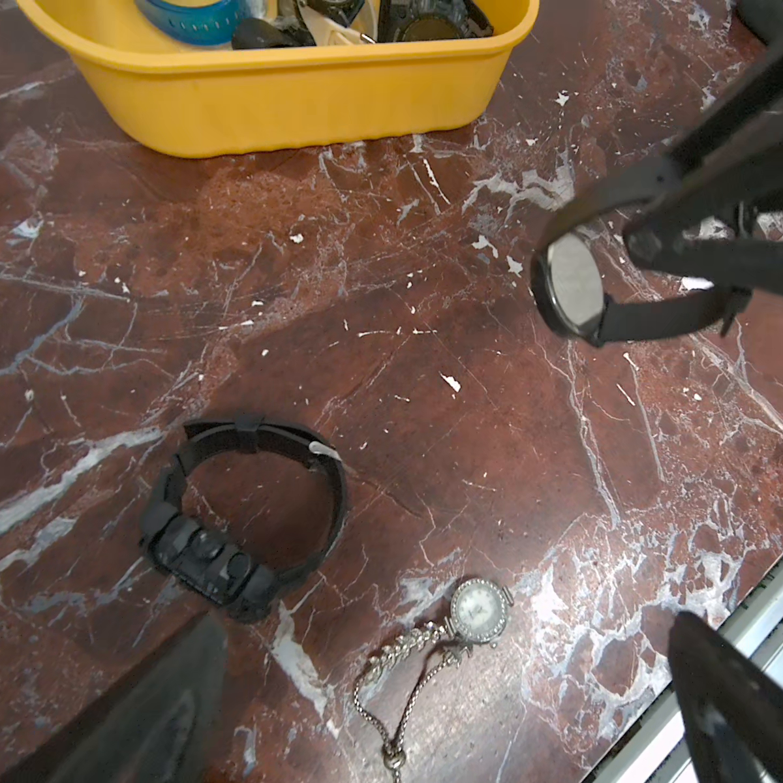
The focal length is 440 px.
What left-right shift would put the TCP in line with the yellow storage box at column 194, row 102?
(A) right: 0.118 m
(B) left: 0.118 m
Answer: B
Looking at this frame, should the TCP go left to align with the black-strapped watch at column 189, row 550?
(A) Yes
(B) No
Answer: A
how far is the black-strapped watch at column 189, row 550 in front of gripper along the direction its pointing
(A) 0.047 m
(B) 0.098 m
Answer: A
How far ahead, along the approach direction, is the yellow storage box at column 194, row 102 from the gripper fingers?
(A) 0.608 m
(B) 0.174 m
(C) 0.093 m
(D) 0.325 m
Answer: B
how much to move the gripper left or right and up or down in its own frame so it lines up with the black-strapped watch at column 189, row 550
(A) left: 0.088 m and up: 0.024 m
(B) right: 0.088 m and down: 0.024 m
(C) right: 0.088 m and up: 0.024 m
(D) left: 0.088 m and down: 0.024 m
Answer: D
